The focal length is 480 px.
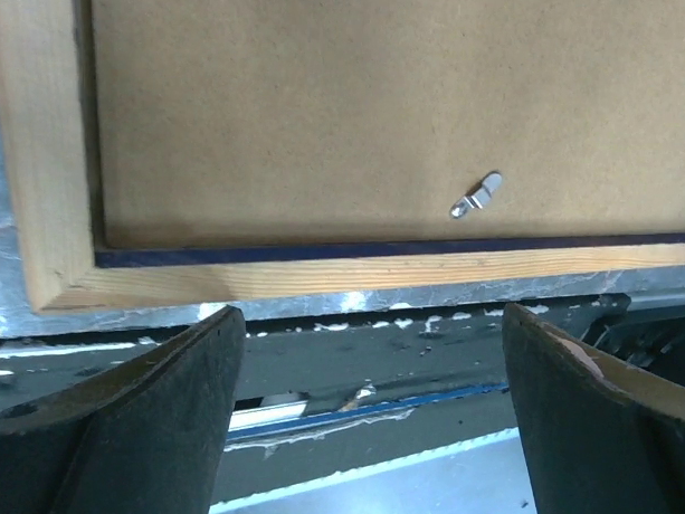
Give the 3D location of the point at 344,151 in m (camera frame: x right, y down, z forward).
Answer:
(0.001, -0.034, 0.156)

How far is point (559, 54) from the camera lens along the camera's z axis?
164 mm

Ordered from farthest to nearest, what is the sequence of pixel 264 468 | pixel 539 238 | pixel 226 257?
pixel 264 468 → pixel 539 238 → pixel 226 257

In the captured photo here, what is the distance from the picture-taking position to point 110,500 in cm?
7.7

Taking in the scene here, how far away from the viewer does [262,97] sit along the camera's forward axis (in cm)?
13.7

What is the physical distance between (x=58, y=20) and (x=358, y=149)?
8.5 centimetres

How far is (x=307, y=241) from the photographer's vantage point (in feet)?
0.566

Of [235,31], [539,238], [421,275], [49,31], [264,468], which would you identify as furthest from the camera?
[264,468]

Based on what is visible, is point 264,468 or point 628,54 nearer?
point 628,54

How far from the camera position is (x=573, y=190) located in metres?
0.209

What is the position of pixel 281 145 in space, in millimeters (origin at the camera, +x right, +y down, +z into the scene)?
(-18, -33, 147)

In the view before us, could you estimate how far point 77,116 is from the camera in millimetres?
114

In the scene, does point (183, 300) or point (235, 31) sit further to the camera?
point (183, 300)

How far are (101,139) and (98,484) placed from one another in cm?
8.6

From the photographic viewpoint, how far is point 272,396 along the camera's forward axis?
21.6 cm

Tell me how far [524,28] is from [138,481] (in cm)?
16.2

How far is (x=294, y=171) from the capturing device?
154mm

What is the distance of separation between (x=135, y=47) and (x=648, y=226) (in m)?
0.253

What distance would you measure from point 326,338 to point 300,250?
0.053m

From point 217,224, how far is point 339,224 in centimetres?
4.2

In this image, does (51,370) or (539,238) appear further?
(539,238)

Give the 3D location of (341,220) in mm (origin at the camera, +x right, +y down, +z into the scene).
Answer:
(0, -13, 173)

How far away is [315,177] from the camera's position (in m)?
0.158
